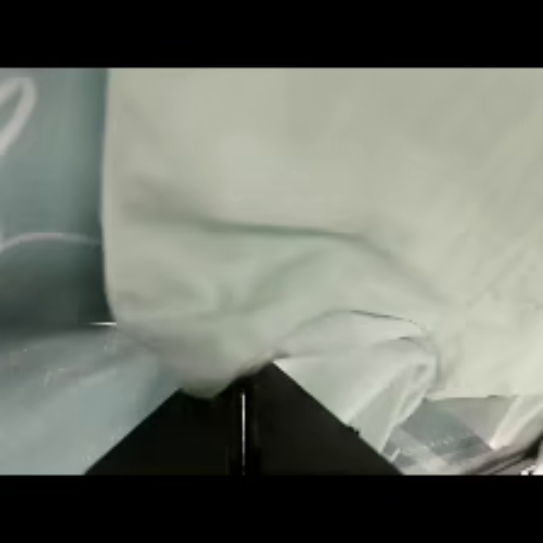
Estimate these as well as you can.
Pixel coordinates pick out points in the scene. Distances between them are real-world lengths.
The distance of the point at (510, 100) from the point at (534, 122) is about 28 mm.
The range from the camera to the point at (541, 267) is 332 mm.
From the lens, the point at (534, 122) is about 226 mm away.
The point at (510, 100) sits 206 mm from the camera.
